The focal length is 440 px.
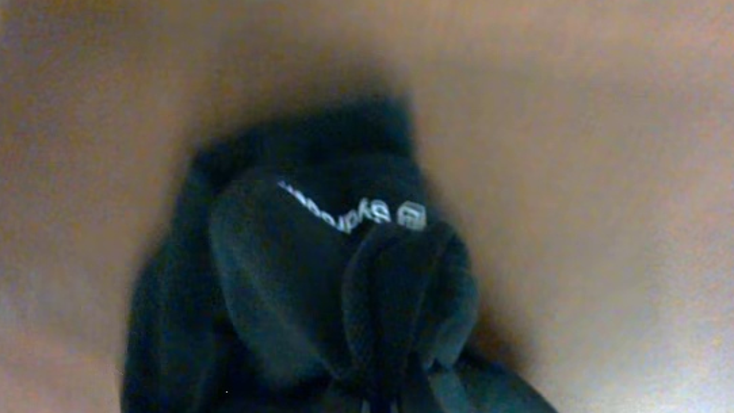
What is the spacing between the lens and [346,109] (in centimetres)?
32.2

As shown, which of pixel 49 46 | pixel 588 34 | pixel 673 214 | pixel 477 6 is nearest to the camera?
pixel 673 214

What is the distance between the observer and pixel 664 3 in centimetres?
26.6

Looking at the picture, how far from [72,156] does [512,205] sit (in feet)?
1.226

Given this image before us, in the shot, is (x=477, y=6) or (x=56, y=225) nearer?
(x=477, y=6)

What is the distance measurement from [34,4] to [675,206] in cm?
56.2

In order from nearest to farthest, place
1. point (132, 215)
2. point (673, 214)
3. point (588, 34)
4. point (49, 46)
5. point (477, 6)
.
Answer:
point (673, 214)
point (588, 34)
point (477, 6)
point (132, 215)
point (49, 46)

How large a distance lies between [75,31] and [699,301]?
53.3cm

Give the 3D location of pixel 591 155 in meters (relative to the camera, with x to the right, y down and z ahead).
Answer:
(0.141, -0.032, 0.270)

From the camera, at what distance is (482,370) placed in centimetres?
27.1

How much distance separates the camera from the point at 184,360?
0.328 meters

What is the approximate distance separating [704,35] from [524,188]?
141 millimetres

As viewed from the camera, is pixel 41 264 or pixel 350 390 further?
pixel 41 264

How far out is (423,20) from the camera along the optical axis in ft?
1.023

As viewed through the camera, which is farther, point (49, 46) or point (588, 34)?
point (49, 46)

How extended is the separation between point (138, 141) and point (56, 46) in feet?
0.453

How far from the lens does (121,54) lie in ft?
1.281

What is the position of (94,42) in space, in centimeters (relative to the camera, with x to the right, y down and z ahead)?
(-24.4, -14.7, 40.1)

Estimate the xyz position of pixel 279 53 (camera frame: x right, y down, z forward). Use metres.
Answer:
(-0.067, -0.118, 0.343)

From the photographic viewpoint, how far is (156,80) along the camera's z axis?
376 mm

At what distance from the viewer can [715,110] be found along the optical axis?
0.252m

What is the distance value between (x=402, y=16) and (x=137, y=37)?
0.235m

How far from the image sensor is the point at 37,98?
1.358 feet
